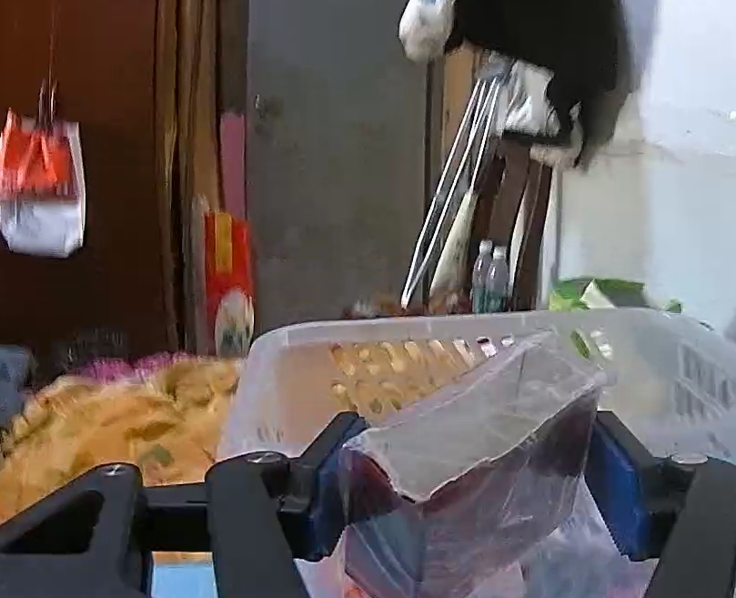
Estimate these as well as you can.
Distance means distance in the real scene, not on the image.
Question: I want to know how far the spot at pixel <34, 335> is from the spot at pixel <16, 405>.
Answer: 1.24 m

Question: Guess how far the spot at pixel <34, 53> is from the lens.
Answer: Maybe 2.13 m.

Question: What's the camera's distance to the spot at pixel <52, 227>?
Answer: Somewhere near 2.25 m.

